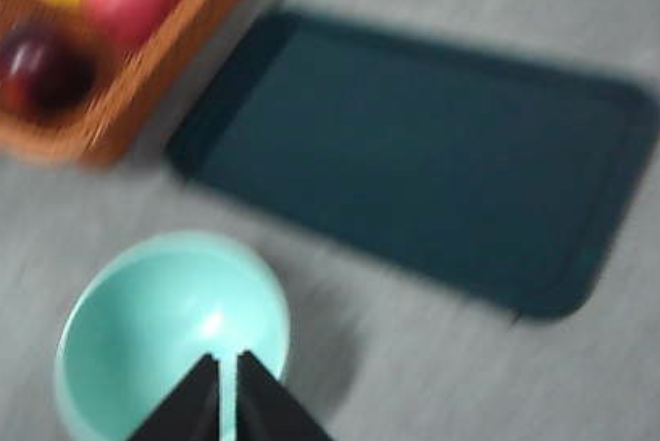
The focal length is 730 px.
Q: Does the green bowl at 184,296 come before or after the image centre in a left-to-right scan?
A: before
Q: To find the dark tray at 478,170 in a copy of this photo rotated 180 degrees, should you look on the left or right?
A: left
